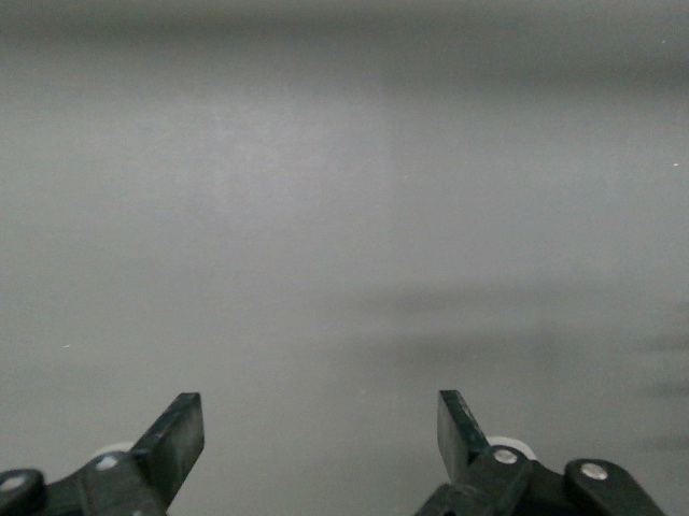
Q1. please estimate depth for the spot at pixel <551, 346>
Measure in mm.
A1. The camera is 558mm from the spot at pixel <551, 346>.

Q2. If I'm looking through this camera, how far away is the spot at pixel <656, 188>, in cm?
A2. Close to 53.0cm.

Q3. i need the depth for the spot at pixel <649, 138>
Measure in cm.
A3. It's about 52.1cm away.

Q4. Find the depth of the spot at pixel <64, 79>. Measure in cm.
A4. I'd say 50.1cm.

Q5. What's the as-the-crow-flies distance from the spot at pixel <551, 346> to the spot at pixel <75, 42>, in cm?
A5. Just about 71.2cm.

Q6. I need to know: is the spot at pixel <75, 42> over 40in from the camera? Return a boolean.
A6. False

